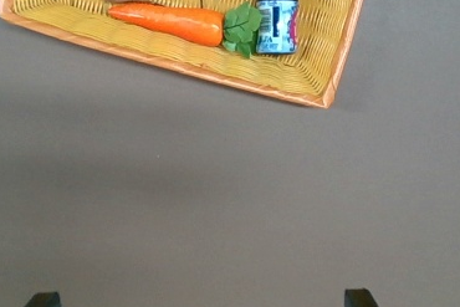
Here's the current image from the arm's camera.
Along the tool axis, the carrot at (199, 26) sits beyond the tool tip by 42.1 centimetres.
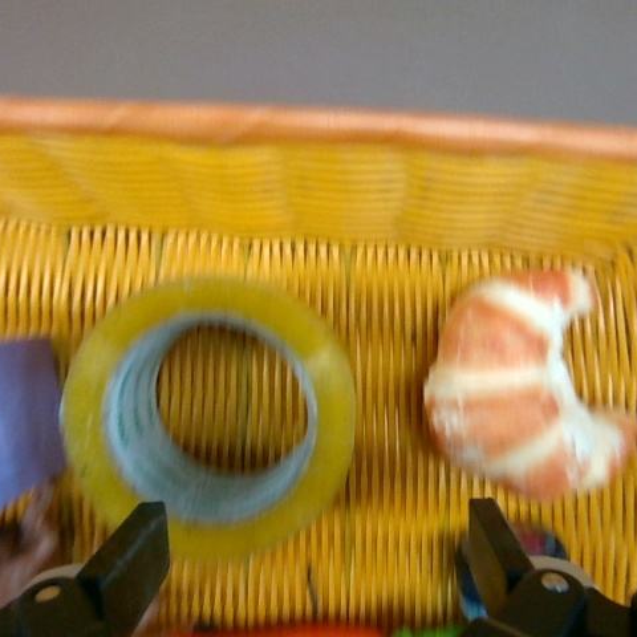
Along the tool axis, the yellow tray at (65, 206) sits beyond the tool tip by 6.6 centimetres.
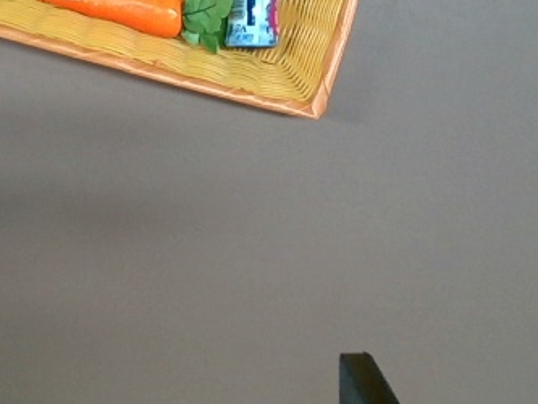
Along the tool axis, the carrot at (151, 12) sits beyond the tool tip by 42.0 centimetres.
